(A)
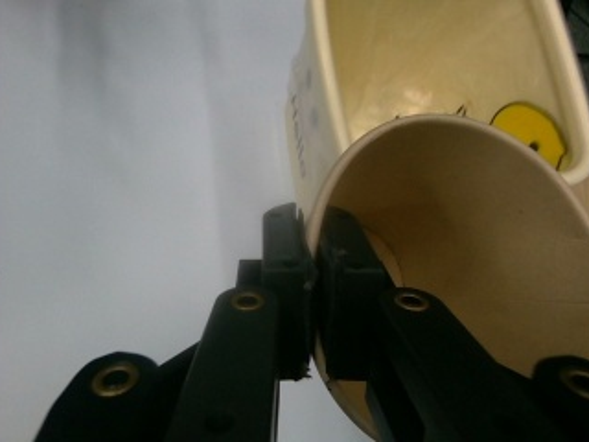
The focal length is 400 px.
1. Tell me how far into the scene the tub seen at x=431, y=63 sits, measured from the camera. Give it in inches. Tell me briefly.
Maybe 13.6 in.
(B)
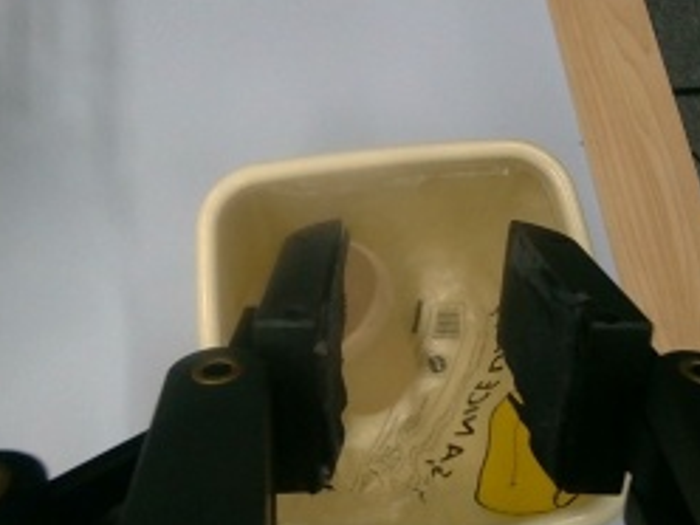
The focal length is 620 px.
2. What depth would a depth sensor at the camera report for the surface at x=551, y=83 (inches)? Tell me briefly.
Depth: 17.3 in.
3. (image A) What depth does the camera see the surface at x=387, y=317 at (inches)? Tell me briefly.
Depth: 2.7 in.
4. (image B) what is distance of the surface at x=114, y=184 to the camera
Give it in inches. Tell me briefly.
Approximately 15.4 in.
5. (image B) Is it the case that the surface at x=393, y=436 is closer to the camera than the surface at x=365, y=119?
Yep.
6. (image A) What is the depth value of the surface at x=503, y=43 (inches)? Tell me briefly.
The surface at x=503, y=43 sits about 11.8 in away.
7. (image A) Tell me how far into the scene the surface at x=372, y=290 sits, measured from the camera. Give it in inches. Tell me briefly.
Depth: 3.0 in.
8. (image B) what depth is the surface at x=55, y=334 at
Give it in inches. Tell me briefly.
Roughly 14.4 in.
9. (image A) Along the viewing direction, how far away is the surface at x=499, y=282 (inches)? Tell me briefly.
Close to 5.4 in.
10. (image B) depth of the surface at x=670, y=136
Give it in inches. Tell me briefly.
The depth is 18.1 in.
